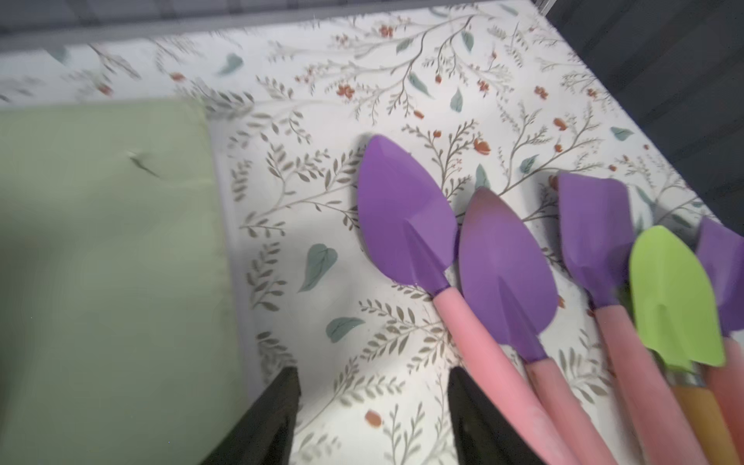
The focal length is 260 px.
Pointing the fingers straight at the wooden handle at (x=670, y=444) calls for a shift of seventeen centimetres right and eight centimetres down.
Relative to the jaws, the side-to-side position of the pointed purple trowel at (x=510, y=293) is nine centimetres right.
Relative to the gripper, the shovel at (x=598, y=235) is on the right.
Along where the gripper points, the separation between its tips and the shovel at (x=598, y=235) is twelve centimetres.
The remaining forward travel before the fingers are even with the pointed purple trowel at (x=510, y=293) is eight centimetres.
